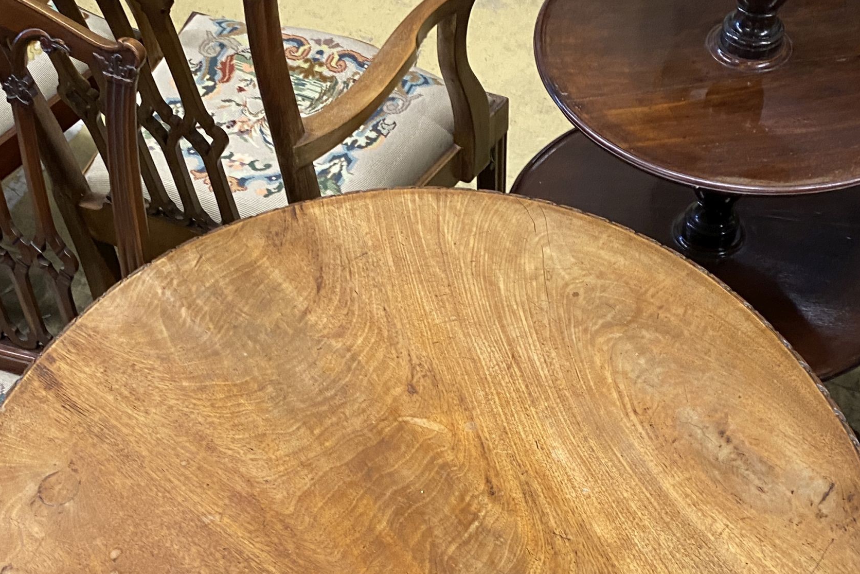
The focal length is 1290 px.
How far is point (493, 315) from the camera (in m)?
1.359
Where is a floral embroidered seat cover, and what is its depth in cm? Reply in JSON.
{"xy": [313, 85], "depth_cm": 188.7}
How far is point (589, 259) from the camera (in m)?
1.397
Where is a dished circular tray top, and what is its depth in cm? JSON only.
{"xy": [734, 113], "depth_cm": 156.2}
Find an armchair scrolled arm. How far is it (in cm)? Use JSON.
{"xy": [402, 61], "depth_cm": 160.9}
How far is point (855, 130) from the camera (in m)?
1.524
